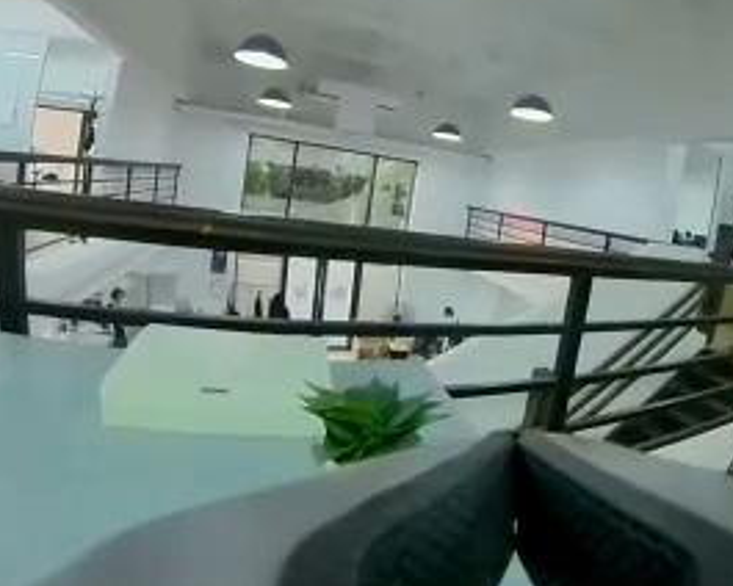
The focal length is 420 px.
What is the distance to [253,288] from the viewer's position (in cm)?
824.6

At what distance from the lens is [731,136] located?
8.895 feet

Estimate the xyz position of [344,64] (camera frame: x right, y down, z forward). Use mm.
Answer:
(-517, -3595, 6233)

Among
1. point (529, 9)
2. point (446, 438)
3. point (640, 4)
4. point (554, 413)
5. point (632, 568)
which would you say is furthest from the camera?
point (529, 9)

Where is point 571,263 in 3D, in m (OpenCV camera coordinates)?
(0.545, -0.069, 1.031)

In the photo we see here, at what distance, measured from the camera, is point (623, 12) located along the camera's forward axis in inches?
125.99

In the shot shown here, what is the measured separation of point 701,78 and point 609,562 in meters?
4.866

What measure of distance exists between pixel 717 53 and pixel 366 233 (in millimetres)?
4396

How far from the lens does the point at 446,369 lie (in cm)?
266.4

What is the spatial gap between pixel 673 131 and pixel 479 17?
270.8 cm

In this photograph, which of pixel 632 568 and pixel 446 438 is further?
pixel 446 438

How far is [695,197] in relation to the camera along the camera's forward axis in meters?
4.227

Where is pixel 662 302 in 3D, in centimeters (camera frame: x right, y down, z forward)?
(256.7, 16.5, 308.0)

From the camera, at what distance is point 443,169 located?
7295 mm

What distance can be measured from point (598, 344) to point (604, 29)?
3.678 metres

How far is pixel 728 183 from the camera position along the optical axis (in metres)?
4.066

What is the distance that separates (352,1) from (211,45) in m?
2.796

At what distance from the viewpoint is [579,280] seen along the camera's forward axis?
3.545 feet

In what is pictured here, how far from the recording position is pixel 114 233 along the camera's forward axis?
2.737 ft

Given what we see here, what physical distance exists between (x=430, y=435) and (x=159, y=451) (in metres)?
0.372

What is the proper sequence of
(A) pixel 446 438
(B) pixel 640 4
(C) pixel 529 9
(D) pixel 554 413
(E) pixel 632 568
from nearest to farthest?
1. (E) pixel 632 568
2. (A) pixel 446 438
3. (D) pixel 554 413
4. (B) pixel 640 4
5. (C) pixel 529 9

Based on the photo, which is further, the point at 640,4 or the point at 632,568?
the point at 640,4
